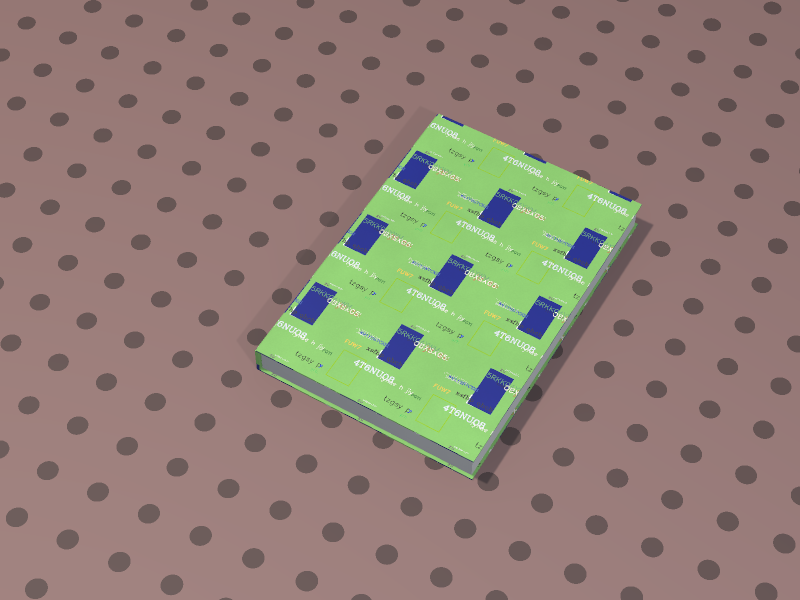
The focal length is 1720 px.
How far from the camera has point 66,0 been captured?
1.100 meters

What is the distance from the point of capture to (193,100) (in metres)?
1.051

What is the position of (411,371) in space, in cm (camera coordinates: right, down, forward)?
(0.6, 3.8, 91.6)

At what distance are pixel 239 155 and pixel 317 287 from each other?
0.123 m

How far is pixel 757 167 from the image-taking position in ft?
3.357

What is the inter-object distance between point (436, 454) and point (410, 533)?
0.047m

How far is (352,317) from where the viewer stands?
3.071ft

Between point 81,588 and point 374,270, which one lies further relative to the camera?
point 374,270

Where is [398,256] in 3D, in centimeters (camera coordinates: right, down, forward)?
(-0.1, -2.4, 96.0)

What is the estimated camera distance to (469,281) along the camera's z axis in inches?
37.41

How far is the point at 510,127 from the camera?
104.0cm

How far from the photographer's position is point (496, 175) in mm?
994

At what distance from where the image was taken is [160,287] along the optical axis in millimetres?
970

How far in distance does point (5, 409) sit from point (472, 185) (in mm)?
289

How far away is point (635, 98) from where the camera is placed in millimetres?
1054

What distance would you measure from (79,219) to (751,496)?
1.345 feet

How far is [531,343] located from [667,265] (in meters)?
0.107

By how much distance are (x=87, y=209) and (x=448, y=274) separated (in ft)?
0.714

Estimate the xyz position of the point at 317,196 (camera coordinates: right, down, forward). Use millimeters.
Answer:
(-48, -61, 1009)

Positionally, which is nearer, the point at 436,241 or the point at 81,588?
the point at 81,588
